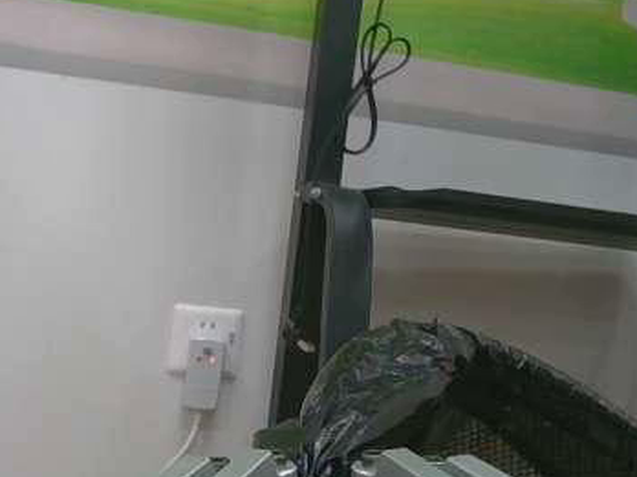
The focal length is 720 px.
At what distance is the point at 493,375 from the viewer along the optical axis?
0.293m

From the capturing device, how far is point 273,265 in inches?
35.71

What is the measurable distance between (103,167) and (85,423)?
312 mm

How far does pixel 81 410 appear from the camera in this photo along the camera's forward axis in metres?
0.854

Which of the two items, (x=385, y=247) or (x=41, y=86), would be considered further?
(x=385, y=247)

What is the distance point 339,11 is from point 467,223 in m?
0.260

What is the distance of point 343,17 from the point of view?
30.48 inches

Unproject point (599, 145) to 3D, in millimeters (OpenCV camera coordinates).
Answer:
(383, -127, 1015)

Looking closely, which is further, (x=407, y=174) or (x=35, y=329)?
(x=407, y=174)

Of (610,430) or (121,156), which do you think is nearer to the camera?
(610,430)

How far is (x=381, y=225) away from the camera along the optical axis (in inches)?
36.86

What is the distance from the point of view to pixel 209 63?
2.887 ft

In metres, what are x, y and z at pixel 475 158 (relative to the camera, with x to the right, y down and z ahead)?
(0.205, -0.105, 0.971)

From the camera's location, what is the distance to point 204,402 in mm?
855

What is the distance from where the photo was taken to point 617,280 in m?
1.028

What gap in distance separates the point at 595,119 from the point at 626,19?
0.471 ft

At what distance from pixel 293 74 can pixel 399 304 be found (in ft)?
1.061
